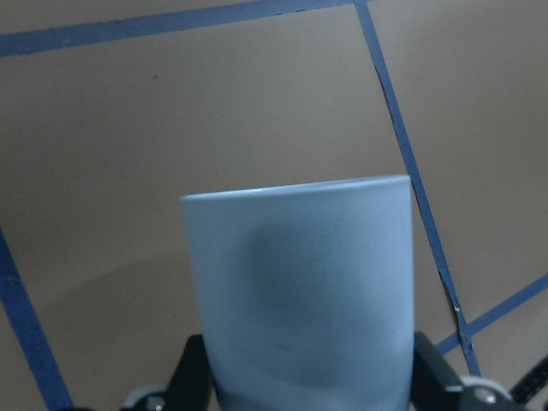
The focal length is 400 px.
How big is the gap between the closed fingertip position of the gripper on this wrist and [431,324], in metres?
0.145

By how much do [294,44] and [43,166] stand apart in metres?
0.152

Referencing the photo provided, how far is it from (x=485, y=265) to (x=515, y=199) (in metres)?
0.062

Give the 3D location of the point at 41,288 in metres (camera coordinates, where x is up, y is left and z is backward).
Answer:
(-0.038, 0.106, -0.179)

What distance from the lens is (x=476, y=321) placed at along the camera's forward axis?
28.7 centimetres

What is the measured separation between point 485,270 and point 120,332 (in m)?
0.251

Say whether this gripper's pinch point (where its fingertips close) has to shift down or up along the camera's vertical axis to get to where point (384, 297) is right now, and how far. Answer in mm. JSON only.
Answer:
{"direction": "up", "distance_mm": 29}

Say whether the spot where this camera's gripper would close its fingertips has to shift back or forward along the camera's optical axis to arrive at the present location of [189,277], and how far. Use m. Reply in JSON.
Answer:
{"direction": "forward", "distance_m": 0.046}

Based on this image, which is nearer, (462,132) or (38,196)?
(38,196)

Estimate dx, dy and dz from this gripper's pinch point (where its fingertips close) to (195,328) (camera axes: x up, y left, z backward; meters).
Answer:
(-0.006, 0.053, -0.045)

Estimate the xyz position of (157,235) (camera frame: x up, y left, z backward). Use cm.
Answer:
(-1.5, 5.9, -20.1)

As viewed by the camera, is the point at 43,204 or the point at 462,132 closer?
the point at 43,204

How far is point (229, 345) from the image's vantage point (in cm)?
12.6

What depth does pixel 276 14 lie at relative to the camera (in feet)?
0.768

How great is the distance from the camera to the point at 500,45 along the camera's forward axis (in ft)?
1.033

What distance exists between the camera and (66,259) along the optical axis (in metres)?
0.184

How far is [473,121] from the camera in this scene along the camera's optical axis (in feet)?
0.975

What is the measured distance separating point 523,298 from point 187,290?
0.860 feet

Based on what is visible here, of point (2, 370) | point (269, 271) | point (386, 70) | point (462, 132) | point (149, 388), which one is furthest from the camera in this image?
point (462, 132)

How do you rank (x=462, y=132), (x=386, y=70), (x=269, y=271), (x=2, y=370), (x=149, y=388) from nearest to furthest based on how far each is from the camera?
(x=269, y=271) → (x=2, y=370) → (x=149, y=388) → (x=386, y=70) → (x=462, y=132)

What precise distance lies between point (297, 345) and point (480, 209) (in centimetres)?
23.2

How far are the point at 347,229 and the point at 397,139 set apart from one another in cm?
17.2

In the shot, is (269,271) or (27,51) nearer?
(269,271)

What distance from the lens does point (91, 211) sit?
18.9 centimetres

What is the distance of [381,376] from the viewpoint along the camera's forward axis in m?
0.129

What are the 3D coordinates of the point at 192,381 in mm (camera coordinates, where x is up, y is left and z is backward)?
(-53, 25, -119)

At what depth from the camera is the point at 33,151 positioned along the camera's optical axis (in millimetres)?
181
